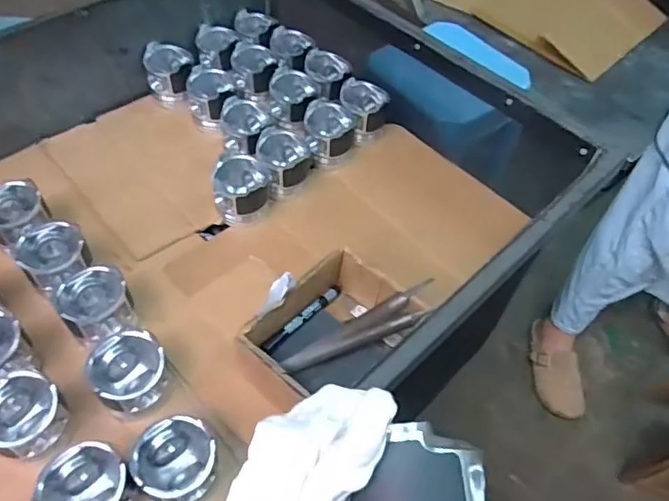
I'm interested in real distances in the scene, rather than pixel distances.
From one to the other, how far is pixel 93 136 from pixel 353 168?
1.459ft

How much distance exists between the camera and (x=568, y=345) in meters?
1.207

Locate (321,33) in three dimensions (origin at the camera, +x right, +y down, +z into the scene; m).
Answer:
(-0.024, -0.421, 1.054)

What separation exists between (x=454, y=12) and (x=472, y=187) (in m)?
0.994

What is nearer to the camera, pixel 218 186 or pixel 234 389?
pixel 234 389

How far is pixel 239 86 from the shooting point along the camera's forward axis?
0.933 metres

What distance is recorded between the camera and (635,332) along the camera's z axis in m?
1.287

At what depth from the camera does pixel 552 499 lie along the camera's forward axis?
39.77 inches

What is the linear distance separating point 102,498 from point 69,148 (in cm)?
59.4

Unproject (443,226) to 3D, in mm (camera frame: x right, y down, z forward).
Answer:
(175, -39, 881)

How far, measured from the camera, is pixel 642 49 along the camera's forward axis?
1.624 metres

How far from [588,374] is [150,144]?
1.069m

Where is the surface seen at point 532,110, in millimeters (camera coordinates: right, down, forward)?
(282, -200, 775)

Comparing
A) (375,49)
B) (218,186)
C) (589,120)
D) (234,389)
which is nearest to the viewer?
(234,389)

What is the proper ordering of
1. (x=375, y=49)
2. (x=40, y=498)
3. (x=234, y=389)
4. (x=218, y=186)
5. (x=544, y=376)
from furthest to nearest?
(x=544, y=376), (x=375, y=49), (x=218, y=186), (x=234, y=389), (x=40, y=498)

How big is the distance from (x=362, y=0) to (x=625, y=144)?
0.893m

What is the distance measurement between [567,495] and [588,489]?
4.1cm

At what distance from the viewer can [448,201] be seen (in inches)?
35.69

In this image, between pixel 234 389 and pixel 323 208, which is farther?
pixel 323 208

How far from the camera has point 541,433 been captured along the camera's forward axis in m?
1.086

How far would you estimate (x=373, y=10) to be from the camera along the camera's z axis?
86.8 centimetres

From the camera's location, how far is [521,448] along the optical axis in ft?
3.495

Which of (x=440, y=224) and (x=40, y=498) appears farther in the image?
(x=440, y=224)
